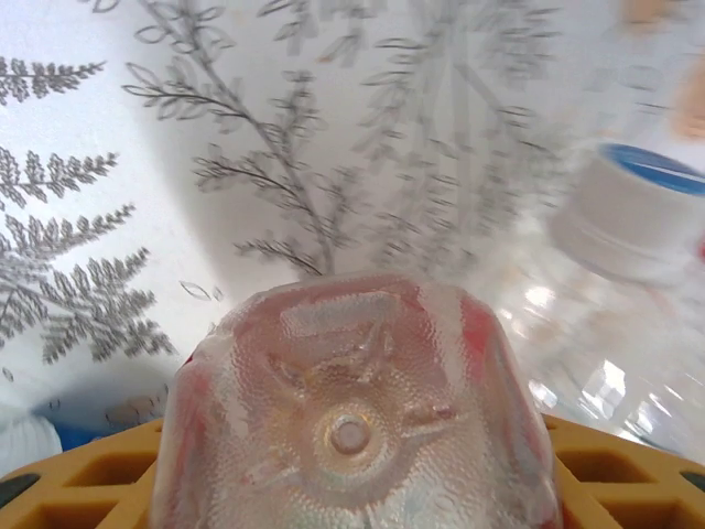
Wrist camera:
How far away from the viewer does the surface at <331, 284> sit?
Approx. 7.6 centimetres
How far away from the viewer does the white-capped bottle at pixel <633, 211> sit?
Approx. 9.8 centimetres
How far away from the viewer does the surface at <622, 442> sit?
Approx. 7.1 centimetres
How far away from the viewer does the surface at <248, 446> sit?
Approx. 6.2 centimetres
How far away from the viewer does the surface at <365, 258> sit?
Approx. 13.2 centimetres
How far away from the viewer does the surface at <430, 477> sit?
Approx. 5.8 centimetres
Is the surface at <114, 272> nearer to the point the photo was taken from than the surface at <494, 378>? Write 1 for yes and 0 for no.
0
